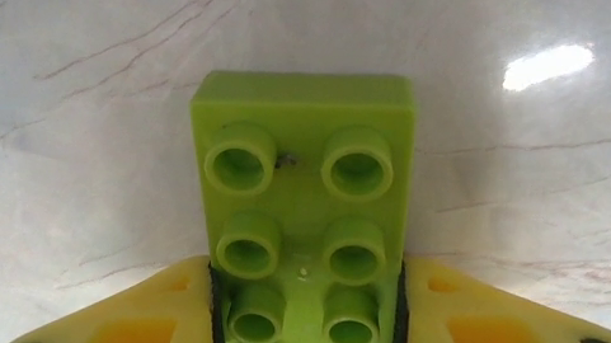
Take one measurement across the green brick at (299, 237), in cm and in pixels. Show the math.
Real span ≈ 3.1 cm
Edges: (209, 235), (403, 240)
Span in pixels = sqrt((403 - 209)^2 + (240 - 235)^2) = 194 px
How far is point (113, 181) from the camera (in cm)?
8.9
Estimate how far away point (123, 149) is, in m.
0.086
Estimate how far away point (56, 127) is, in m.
0.085
